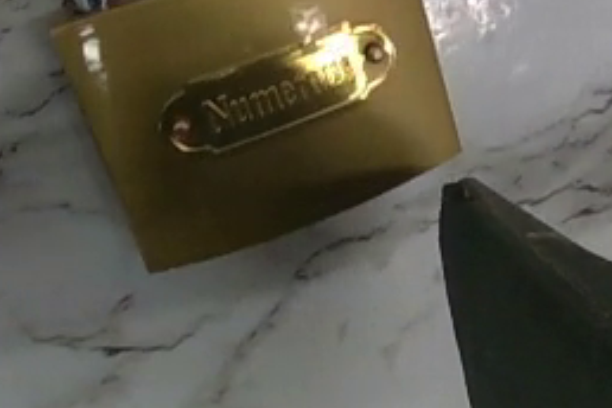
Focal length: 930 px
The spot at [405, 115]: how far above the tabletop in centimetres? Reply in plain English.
Its height is 1.5 centimeters.

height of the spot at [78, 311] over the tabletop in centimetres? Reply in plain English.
It's 0.0 centimeters up.

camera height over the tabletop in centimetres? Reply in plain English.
It's 15.0 centimeters up.

